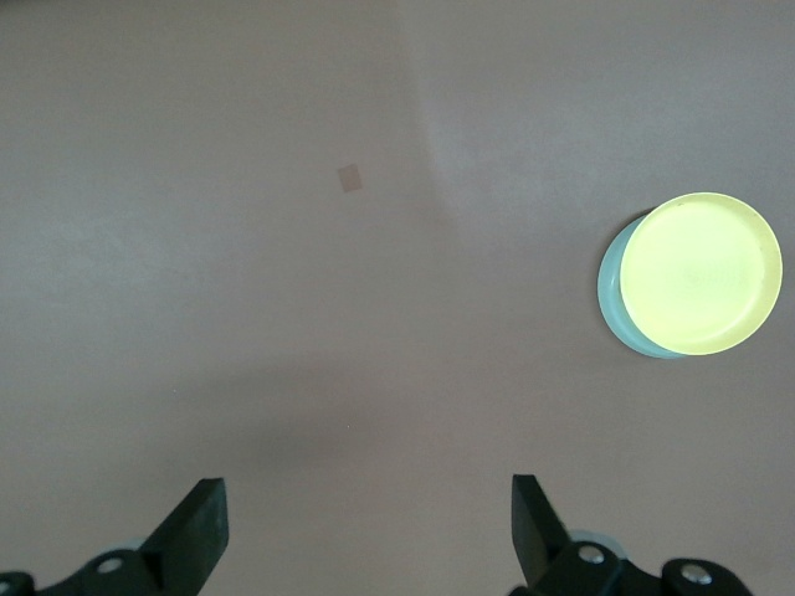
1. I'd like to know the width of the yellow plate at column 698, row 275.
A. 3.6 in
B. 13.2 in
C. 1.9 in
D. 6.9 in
D
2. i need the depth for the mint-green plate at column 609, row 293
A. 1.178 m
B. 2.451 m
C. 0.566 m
C
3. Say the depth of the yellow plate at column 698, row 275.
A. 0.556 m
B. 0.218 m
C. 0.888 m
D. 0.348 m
A
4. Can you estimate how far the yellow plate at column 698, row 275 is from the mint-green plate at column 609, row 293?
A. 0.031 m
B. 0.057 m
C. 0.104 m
C
